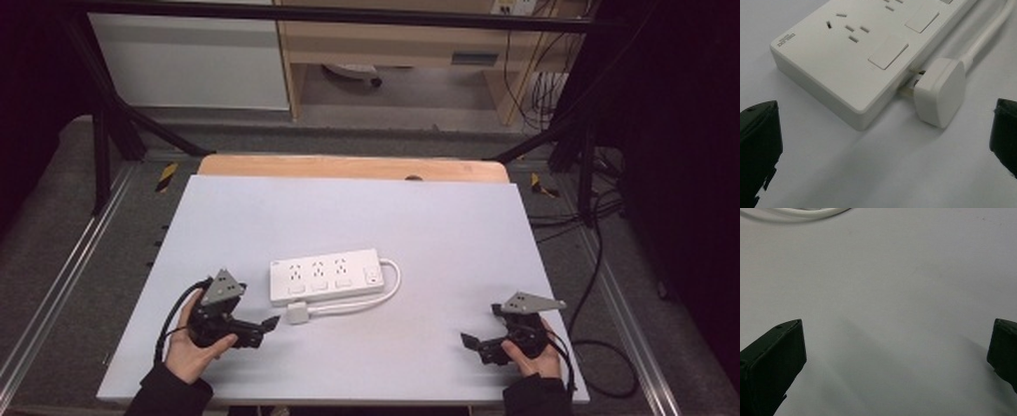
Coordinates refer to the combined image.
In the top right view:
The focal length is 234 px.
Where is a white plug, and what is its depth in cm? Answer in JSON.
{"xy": [940, 90], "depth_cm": 13.3}
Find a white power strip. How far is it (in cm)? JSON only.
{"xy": [865, 37], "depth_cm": 16.7}
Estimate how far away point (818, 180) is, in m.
0.139
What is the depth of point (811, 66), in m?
0.153
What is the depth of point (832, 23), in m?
0.174
